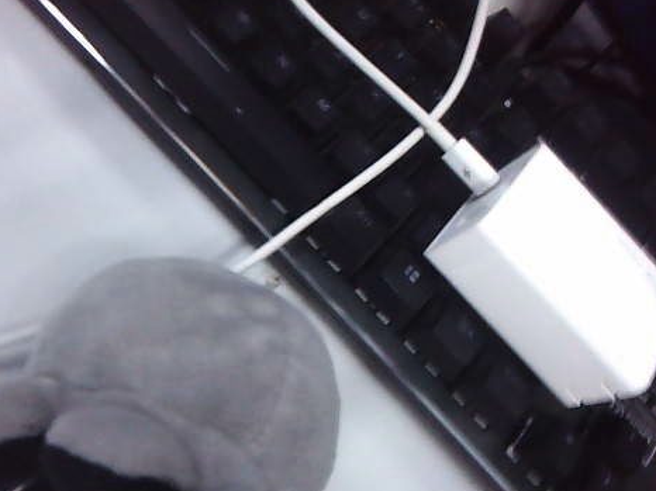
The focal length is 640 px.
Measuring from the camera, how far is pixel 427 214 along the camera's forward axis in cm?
21.6

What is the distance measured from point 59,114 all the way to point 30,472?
0.464 ft

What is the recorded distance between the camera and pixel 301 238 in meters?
0.21

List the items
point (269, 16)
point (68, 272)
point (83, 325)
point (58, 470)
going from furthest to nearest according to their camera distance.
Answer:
point (269, 16) → point (68, 272) → point (83, 325) → point (58, 470)

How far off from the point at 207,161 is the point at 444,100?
0.260 feet

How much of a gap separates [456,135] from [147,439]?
16.7 centimetres

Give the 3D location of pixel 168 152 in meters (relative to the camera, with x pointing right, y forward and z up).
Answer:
(-0.056, 0.221, 0.032)

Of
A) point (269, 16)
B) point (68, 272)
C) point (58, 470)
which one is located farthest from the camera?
point (269, 16)

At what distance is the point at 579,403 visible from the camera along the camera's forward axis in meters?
0.20

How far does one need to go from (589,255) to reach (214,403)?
5.33 inches

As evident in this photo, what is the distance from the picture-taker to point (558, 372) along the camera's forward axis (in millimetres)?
201

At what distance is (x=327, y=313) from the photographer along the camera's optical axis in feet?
0.75

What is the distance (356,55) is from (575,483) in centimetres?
15.6

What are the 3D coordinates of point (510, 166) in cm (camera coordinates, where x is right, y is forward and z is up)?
(5.9, 21.3, 2.5)

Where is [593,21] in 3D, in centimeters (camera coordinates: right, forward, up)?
(13.7, 34.8, 11.6)

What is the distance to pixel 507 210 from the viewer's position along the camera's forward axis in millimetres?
191

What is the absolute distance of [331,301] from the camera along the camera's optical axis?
0.687ft

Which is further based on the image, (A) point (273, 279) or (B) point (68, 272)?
(A) point (273, 279)

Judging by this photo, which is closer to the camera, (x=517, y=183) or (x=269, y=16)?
(x=517, y=183)

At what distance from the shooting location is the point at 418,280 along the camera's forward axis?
207 millimetres

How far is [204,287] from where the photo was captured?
4.48 inches

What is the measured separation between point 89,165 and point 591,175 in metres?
0.18
